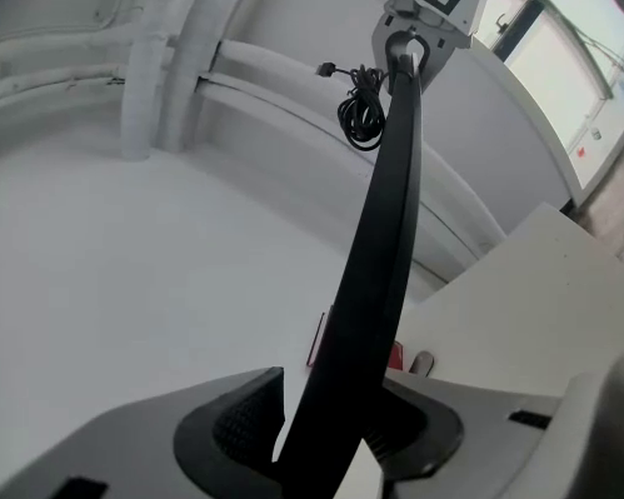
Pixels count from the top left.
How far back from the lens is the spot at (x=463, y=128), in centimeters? The camera is separated from the spot at (x=463, y=128) by 59.2 cm.
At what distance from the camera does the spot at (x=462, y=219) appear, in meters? The range from the camera to the spot at (x=462, y=219) is 0.680 m.
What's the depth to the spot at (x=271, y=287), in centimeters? In camera coordinates, the spot at (x=271, y=287) has a depth of 50.8 cm.
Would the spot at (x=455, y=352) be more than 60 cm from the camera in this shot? no
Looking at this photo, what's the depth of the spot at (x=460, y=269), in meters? The spot at (x=460, y=269) has a depth from the camera of 0.968 m.
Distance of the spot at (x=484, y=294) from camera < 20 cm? no
